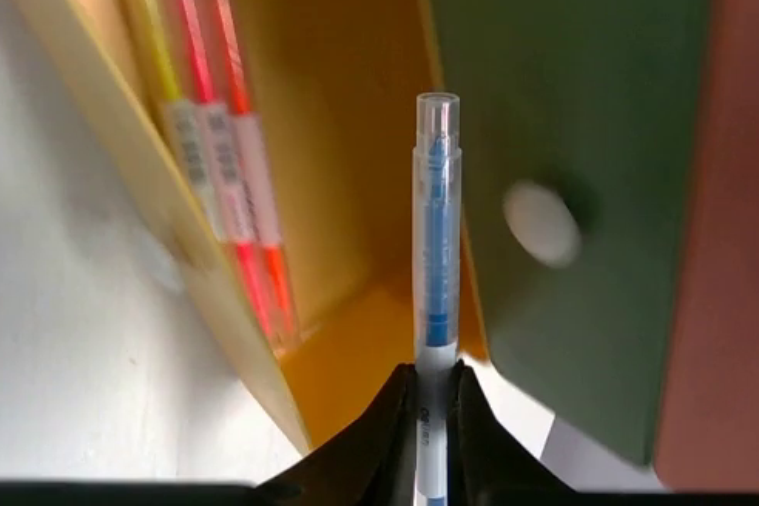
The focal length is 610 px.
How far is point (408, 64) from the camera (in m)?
0.23
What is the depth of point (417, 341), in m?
0.14
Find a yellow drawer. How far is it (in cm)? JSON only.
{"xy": [330, 11], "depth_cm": 20.3}
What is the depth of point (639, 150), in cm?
12.3
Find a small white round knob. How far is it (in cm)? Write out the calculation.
Pixel: (540, 219)
Edges: (509, 189), (576, 257)
Span in pixels = sqrt((576 - 509)^2 + (257 - 189)^2) = 95 px
Real span ≈ 2.5 cm
Distance from the camera = focal length * real span / span in pixels = 610 * 2.5 / 95 = 16.1 cm
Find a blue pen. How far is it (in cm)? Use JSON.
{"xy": [437, 110], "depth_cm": 11.1}
